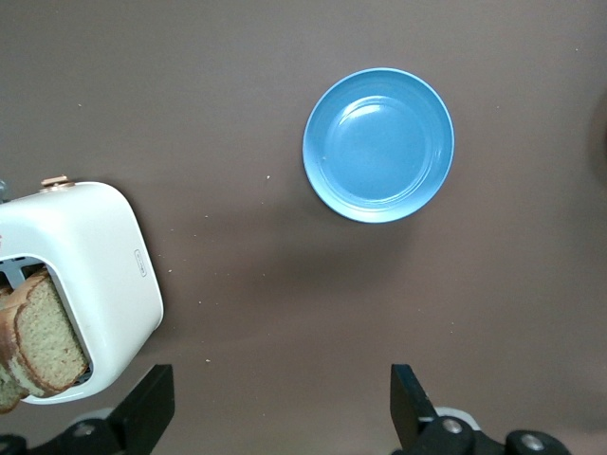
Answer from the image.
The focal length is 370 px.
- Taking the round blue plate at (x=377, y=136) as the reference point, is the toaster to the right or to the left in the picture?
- Left
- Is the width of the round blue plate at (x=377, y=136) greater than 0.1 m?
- Yes
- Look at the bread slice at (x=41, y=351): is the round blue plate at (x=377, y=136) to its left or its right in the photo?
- Right
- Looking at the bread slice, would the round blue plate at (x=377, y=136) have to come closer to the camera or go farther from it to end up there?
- Closer
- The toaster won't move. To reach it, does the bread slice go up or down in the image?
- Up
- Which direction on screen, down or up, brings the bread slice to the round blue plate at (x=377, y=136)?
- Up
